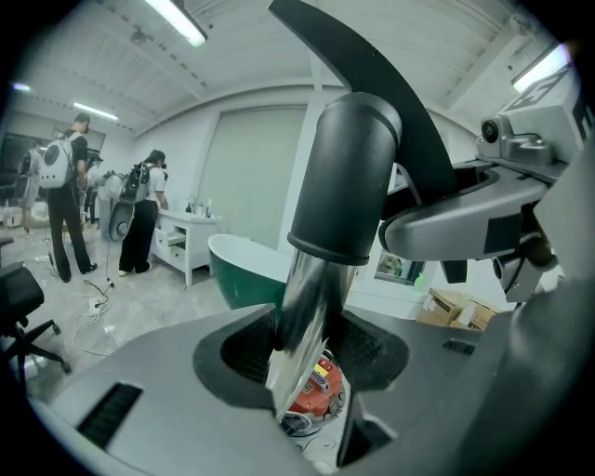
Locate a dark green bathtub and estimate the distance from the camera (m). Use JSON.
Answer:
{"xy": [246, 284], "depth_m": 0.873}

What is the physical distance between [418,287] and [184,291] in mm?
2634

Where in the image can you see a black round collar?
[346, 177]

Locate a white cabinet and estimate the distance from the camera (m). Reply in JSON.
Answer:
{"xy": [182, 236], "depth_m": 1.238}

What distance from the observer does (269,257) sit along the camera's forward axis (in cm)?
144.3

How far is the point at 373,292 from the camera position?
4.508 feet

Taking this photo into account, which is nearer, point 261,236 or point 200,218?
point 200,218

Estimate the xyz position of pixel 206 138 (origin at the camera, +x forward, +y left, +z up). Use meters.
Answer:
(1.722, 1.464, 1.552)

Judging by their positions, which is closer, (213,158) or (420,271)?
(420,271)

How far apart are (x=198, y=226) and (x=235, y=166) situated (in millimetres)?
985

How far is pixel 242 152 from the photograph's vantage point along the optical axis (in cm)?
173.0

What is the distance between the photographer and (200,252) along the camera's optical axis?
1407 mm

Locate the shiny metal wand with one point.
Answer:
(302, 316)

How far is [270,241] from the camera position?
1716mm

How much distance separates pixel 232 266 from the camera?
0.855 metres

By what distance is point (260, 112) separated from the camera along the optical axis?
166.0 cm

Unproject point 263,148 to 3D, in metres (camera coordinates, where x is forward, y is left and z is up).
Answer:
(1.677, 0.479, 1.175)

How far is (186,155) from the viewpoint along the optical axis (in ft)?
5.756

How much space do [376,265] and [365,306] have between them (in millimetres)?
484

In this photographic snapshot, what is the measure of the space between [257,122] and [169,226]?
1826 millimetres

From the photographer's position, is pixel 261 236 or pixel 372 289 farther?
pixel 261 236
